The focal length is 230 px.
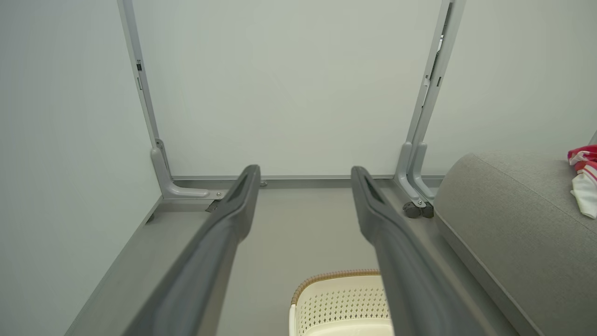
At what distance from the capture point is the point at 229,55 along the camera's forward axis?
2.344 ft

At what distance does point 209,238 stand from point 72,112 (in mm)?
538

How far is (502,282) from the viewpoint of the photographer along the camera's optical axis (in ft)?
1.62

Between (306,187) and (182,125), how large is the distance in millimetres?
546

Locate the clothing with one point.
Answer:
(583,177)

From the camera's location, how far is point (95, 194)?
0.47m

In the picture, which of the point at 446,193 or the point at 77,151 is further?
the point at 446,193

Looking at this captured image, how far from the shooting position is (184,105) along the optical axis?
768 mm

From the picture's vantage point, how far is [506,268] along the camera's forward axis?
0.49 m

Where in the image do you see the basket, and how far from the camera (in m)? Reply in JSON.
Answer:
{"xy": [340, 303], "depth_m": 0.502}

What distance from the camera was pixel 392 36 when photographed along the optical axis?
736 mm

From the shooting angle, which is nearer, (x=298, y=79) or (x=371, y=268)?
(x=371, y=268)

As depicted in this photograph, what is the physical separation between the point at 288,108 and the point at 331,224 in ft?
1.43

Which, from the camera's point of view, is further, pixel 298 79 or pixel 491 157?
pixel 298 79

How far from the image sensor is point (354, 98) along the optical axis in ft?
2.69

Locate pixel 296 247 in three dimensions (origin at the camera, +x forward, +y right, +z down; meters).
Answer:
(0.716, -0.007, 0.268)

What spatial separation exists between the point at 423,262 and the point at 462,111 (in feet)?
3.44

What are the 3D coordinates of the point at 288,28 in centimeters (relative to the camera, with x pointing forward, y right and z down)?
(69.6, -3.1, -40.9)

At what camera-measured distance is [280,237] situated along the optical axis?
29.55 inches
